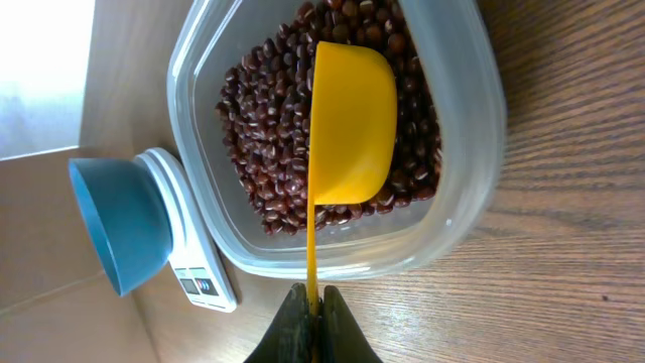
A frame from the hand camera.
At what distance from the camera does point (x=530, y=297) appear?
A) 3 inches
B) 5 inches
B)
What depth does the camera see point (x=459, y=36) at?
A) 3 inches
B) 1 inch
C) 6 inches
A)
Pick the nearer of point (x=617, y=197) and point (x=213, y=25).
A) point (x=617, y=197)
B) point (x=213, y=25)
A)
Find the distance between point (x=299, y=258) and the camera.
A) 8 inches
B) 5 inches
B)
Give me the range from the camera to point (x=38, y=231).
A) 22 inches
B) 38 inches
B)
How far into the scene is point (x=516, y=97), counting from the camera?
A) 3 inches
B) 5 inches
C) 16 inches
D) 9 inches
B)
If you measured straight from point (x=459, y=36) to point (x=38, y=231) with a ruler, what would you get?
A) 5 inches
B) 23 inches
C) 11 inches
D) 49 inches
D)
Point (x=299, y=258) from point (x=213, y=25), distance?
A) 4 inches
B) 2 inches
A)
